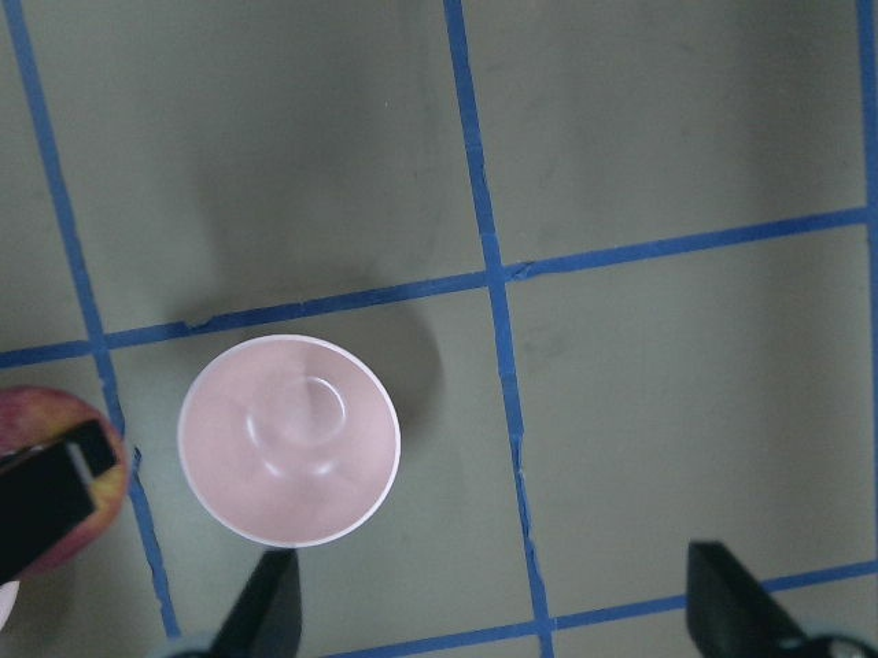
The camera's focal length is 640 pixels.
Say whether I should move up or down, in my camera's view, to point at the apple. up
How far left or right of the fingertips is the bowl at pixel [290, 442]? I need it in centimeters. left 11.0
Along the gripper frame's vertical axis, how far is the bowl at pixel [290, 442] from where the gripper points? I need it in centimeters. down 3.8
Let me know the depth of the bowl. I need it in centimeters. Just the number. 40.4
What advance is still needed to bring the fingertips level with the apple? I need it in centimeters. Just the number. 10.5
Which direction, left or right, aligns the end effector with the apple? left
